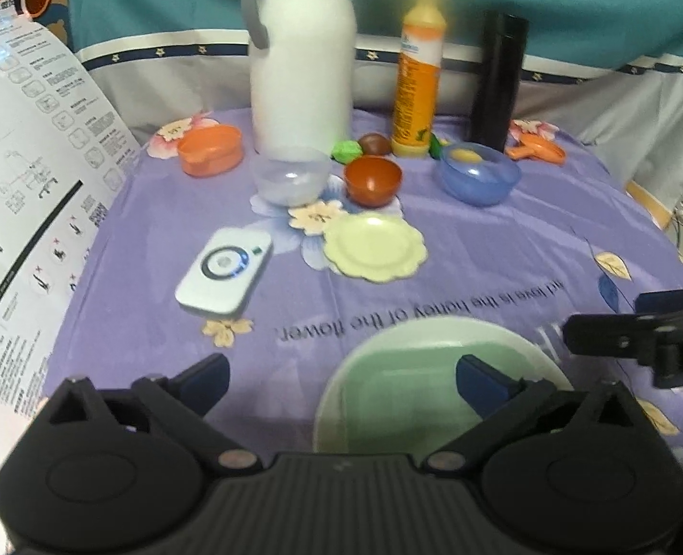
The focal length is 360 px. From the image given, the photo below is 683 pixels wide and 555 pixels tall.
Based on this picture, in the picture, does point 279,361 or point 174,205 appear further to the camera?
point 174,205

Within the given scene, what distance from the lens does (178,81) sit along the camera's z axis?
49.4cm

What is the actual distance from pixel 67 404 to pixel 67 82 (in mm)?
602

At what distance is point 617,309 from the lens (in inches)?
11.32

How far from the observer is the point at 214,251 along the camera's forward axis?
309mm

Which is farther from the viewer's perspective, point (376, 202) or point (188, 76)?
point (188, 76)

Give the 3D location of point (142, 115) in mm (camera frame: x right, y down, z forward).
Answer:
(-363, -293, 526)

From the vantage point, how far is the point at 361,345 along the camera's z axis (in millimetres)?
242

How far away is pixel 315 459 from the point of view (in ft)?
0.201

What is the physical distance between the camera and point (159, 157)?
45.6 cm

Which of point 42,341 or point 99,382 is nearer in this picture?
point 99,382

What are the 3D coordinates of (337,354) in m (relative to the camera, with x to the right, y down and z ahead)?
(-0.003, 0.057, 0.259)

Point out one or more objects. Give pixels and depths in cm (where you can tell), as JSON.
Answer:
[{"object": "clear bowl", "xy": [290, 176]}, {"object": "white jug", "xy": [302, 59], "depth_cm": 35.8}, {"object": "pale yellow scalloped plate", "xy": [375, 248], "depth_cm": 33.8}, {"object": "red-brown bowl", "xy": [372, 181], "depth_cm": 39.6}, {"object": "blue bowl", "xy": [479, 174]}, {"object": "black flask", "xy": [498, 78], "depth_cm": 40.6}]

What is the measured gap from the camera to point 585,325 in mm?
172

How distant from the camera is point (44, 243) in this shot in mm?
298

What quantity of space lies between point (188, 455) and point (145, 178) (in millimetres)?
464

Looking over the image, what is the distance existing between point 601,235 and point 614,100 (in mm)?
404

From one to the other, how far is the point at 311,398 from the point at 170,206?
289 millimetres
